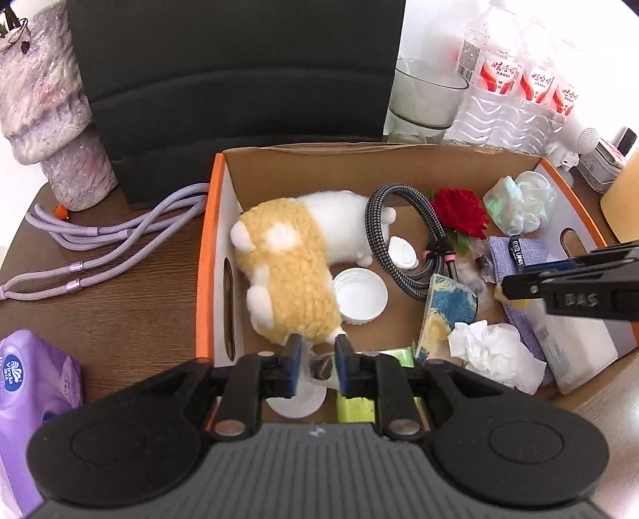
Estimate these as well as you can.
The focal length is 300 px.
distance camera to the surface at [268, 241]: 0.179 m.
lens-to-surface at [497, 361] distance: 0.161 m.
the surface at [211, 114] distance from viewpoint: 0.207 m.
